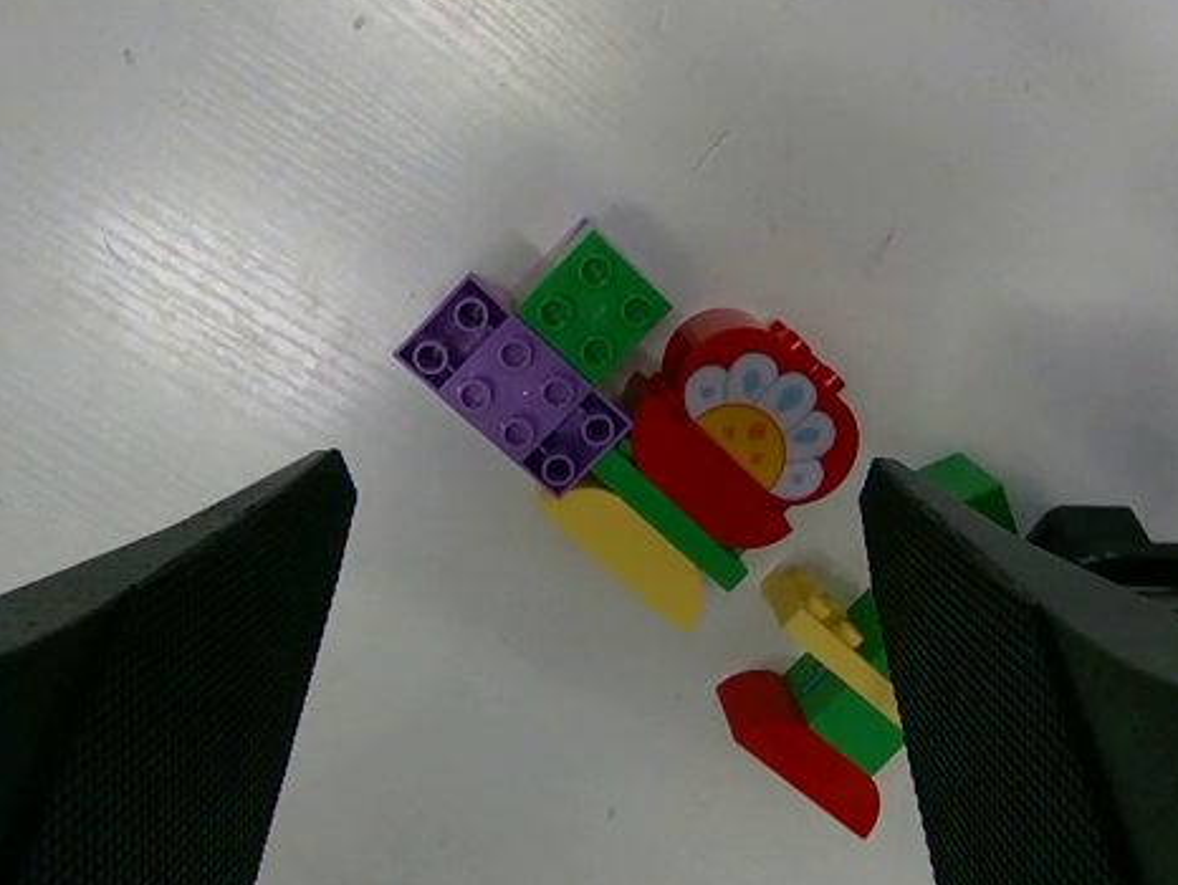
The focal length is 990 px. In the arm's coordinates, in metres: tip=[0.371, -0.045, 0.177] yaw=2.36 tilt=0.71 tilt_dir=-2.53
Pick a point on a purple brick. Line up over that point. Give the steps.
Purple brick: at (468, 317)
Spot straight below the gripper: (556, 335)
Gap right in the picture: about -0.024 m
Gap up in the picture: about 0.006 m
Picture right, in the arm's axes = (cos(yaw), sin(yaw)) = (cos(2.36), sin(2.36)) = (-0.710, 0.704)
Picture up, in the arm's axes = (-sin(yaw), cos(yaw)) = (-0.704, -0.710)
Move = gap right * picture right + gap up * picture up = -0.024 * (-0.710, 0.704) + 0.006 * (-0.704, -0.710) = (0.013, -0.021) m
Target = tip + move = (0.371, -0.045) + (0.013, -0.021) = (0.384, -0.066) m
Length of the move = sqrt(0.013^2 + (-0.021)^2) = 0.025 m
Already lined up (within 0.02 m)? 0.025 >= 0.02, so no
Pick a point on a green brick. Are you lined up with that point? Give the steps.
Green brick: at (590, 304)
Spot straight below the gripper: (556, 335)
Gap right in the picture: about 0.009 m
Gap up in the picture: about 0.009 m
Picture right, in the arm's axes = (cos(yaw), sin(yaw)) = (cos(2.36), sin(2.36)) = (-0.710, 0.704)
Picture up, in the arm's axes = (-sin(yaw), cos(yaw)) = (-0.704, -0.710)
Move = gap right * picture right + gap up * picture up = 0.009 * (-0.710, 0.704) + 0.009 * (-0.704, -0.710) = (-0.013, 0.000) m
Target = tip + move = (0.371, -0.045) + (-0.013, 0.000) = (0.358, -0.045) m
Length of the move = sqrt((-0.013)^2 + 0.000^2) = 0.013 m
Lined up (within 0.02 m)? 0.013 < 0.02, so yes
